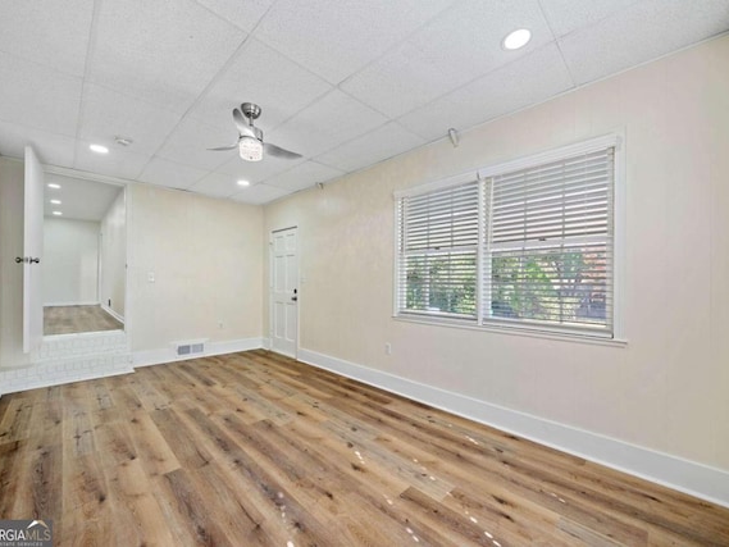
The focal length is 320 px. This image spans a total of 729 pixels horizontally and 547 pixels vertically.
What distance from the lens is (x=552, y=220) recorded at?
7.67 feet

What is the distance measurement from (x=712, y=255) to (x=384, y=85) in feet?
7.62

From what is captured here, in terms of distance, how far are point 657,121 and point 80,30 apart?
3.50 metres

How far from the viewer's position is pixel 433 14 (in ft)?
5.46

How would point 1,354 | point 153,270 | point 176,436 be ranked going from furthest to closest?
1. point 153,270
2. point 1,354
3. point 176,436

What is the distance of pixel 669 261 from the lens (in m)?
1.86

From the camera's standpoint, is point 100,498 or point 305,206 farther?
point 305,206

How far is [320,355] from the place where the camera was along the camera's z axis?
4540mm

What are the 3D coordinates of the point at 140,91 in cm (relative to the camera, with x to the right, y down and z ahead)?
(-166, -136, 245)

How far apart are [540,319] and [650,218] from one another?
979 millimetres

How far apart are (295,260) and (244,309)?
1.49 metres

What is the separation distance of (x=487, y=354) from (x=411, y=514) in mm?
1440

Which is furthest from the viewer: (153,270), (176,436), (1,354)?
(153,270)

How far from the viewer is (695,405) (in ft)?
5.82

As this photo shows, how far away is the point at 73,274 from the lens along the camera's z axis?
9.70 meters

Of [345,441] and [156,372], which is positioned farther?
[156,372]

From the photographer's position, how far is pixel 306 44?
6.26 feet

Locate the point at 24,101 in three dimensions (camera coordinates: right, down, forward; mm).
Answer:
(-2620, -1332, 2590)

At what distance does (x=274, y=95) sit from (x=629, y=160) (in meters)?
2.55

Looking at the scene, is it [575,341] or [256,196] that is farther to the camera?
[256,196]

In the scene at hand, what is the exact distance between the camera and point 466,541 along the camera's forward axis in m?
1.50

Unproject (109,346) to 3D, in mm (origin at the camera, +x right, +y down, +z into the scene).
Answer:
(-3554, 1024, 4618)

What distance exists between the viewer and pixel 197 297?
208 inches
